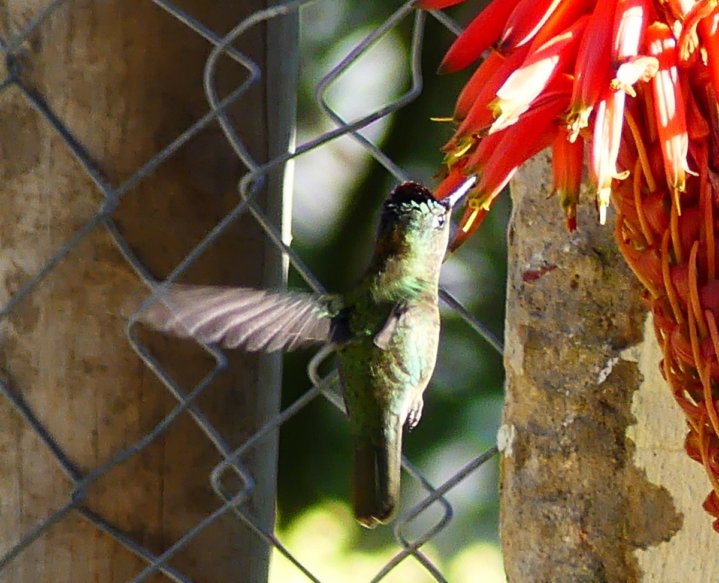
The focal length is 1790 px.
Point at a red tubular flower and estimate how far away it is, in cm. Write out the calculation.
Location: (670, 108)
Opposite edges: (660, 22), (680, 213)
Size in pixels = √((680 - 660)² + (213 - 22)²) = 192 px
Real size ≈ 4.0 cm
Distance = focal length · real size / size in pixels = 1790 · 4.0 / 192 = 37.3 cm
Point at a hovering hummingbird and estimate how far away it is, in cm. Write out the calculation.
Location: (357, 332)
Opposite edges: (141, 320), (438, 323)
Size in pixels = √((438 - 141)² + (323 - 320)²) = 297 px
Real size ≈ 9.1 cm
Distance = focal length · real size / size in pixels = 1790 · 9.1 / 297 = 54.8 cm
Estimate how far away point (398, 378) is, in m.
0.561
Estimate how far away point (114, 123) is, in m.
0.530
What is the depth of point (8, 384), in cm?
55.4
